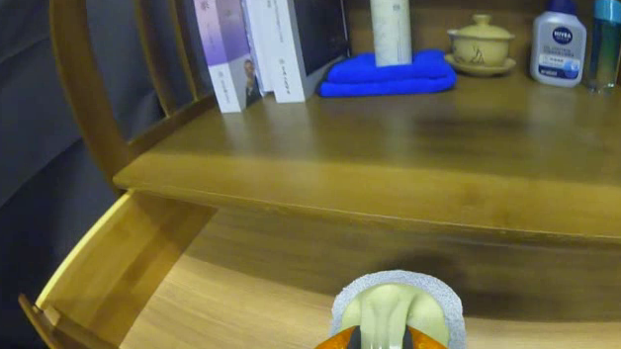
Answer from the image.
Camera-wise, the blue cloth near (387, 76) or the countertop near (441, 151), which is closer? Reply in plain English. Comparing the blue cloth near (387, 76) and the countertop near (441, 151), the smaller distance from the camera belongs to the countertop.
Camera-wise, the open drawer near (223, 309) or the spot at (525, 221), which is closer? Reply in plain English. Comparing the open drawer near (223, 309) and the spot at (525, 221), the smaller distance from the camera belongs to the spot at (525, 221).
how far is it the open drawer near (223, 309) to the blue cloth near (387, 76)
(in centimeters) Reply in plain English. The distance from the open drawer near (223, 309) to the blue cloth near (387, 76) is 29.8 cm.
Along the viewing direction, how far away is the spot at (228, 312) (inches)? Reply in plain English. The camera sees the spot at (228, 312) at a depth of 10.3 in.
